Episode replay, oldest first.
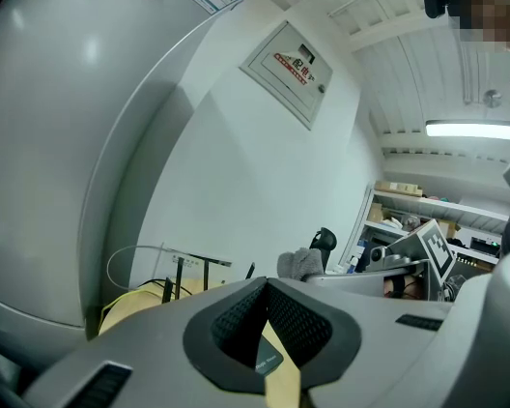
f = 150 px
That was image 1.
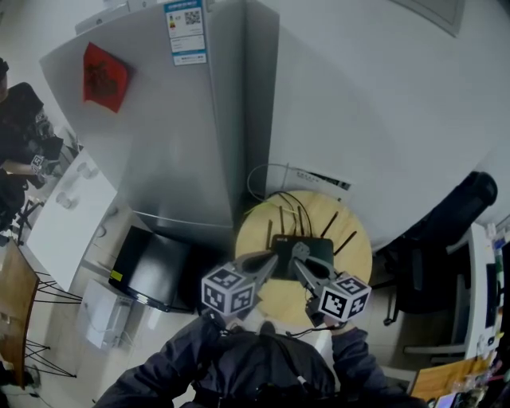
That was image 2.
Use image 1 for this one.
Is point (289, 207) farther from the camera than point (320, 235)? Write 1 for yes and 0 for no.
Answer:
0
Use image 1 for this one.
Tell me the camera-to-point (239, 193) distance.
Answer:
24.4 inches
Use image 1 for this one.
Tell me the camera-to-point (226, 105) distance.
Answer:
20.6 inches
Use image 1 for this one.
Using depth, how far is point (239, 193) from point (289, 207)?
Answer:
11.7 inches
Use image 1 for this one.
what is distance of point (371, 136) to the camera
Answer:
66.0 inches
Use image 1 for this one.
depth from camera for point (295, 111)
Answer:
26.3 inches
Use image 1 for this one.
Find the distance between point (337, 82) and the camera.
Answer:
31.3 inches
